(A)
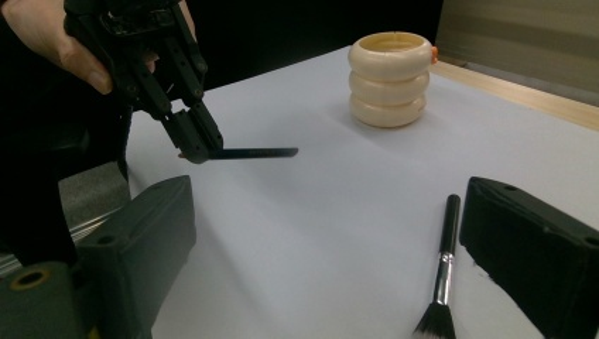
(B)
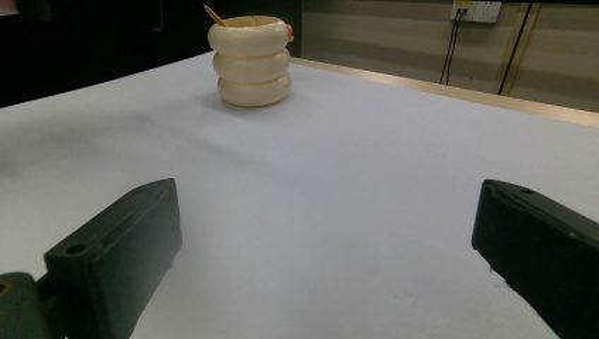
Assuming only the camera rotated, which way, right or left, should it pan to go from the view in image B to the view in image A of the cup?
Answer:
Left
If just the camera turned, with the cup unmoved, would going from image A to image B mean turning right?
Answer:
Yes
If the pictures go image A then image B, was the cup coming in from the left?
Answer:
No
